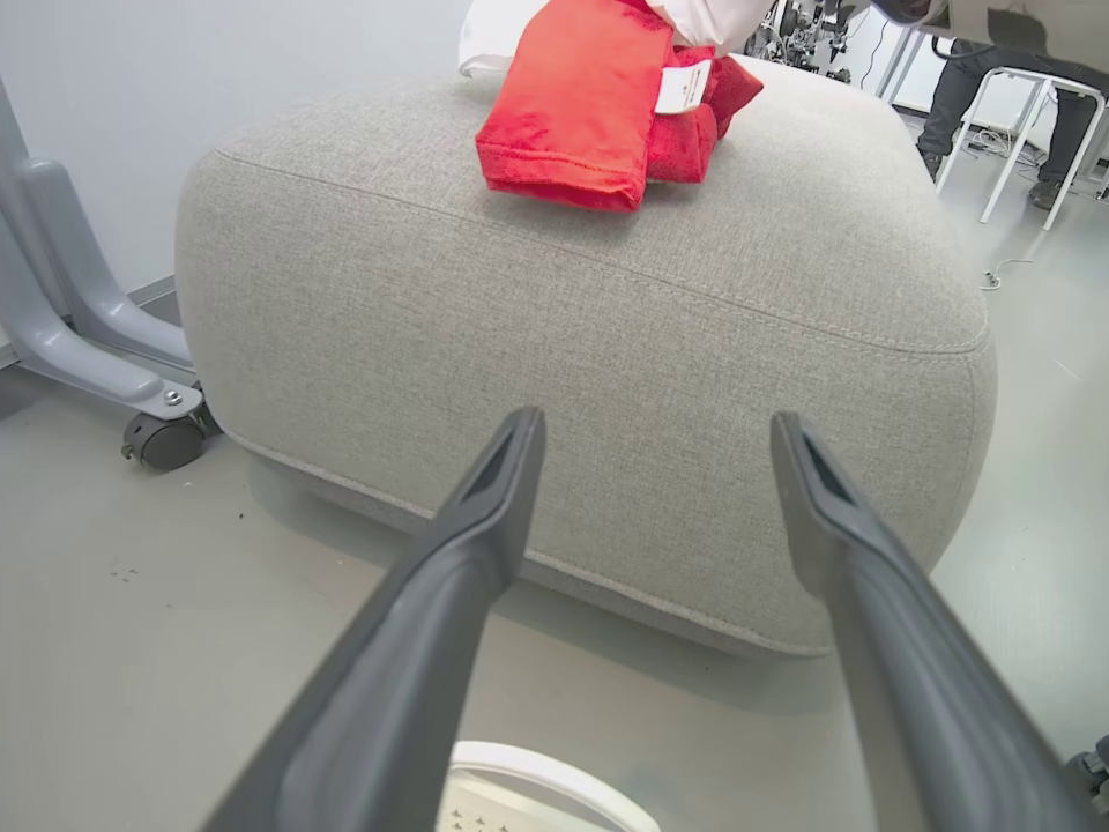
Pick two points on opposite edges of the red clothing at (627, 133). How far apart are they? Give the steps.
True size ≈ 12.2 cm
Opposite edges: (513, 59), (701, 181)
Size in pixels = √((701 − 513)² + (181 − 59)²) = 224 px
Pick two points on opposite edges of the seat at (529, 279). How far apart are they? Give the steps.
True size ≈ 51.3 cm
Opposite edges: (197, 163), (989, 440)
Size in pixels = √((989 − 197)² + (440 − 163)²) = 839 px
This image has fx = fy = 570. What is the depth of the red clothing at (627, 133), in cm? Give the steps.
Depth = focal length × true size / size in pixels = 570 × 12.2 / 224 = 31.0 cm
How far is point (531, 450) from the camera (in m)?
0.099
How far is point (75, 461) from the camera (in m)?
0.522
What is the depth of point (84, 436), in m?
0.548
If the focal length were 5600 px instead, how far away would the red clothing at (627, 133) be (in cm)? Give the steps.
Depth = focal length × true size / size in pixels = 5600 × 12.2 / 224 = 305.0 cm
